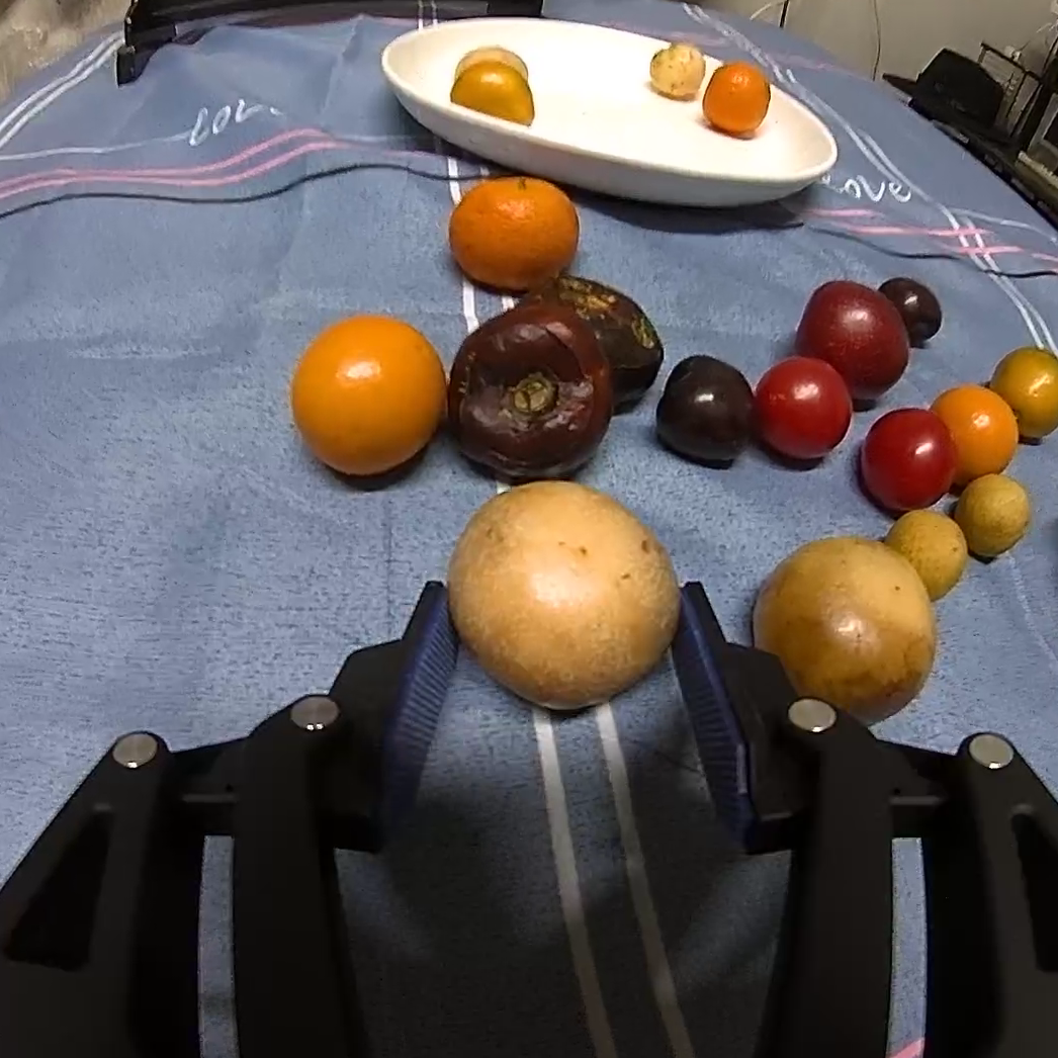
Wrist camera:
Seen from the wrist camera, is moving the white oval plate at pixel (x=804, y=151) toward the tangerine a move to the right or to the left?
left
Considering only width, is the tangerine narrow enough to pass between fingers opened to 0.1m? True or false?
true
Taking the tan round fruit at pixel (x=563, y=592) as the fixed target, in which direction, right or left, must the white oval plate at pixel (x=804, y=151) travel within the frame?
left
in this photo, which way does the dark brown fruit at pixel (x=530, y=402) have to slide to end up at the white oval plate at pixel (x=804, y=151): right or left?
right
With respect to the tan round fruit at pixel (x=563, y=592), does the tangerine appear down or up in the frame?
up
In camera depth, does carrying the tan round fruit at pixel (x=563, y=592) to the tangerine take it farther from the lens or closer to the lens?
farther
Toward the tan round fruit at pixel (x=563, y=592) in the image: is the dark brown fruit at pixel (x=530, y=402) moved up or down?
down
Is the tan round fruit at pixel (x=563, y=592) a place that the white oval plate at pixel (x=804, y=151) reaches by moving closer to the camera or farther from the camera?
closer
